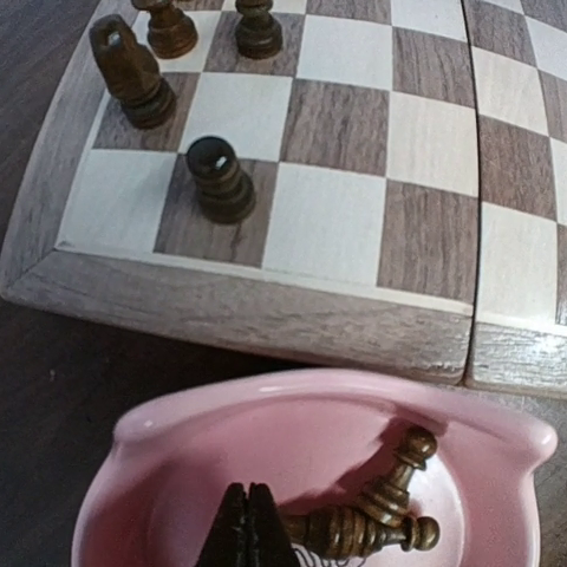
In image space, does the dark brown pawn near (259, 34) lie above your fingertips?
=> Yes
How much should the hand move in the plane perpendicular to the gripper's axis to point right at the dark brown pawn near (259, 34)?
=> 0.3 centimeters right; 11.6 centimeters up
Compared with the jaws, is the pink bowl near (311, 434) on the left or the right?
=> Right
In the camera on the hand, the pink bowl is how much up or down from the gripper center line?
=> 0.6 centimeters up
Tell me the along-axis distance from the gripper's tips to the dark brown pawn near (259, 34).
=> Approx. 6.4 centimeters
